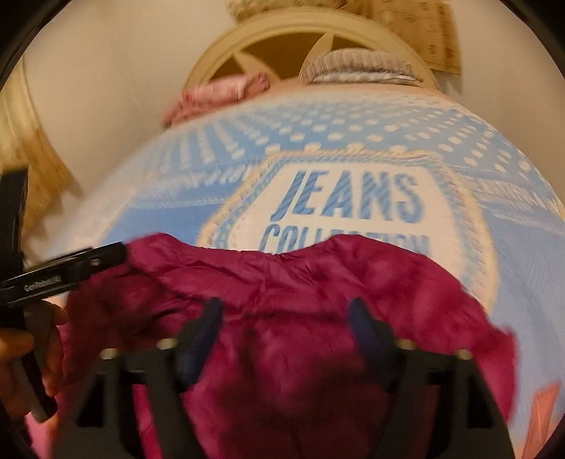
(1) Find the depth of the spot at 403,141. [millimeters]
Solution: 315 mm
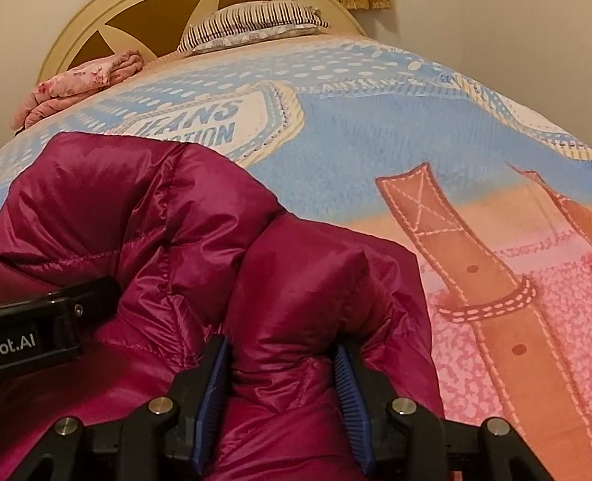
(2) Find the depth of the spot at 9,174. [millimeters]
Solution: 487 mm
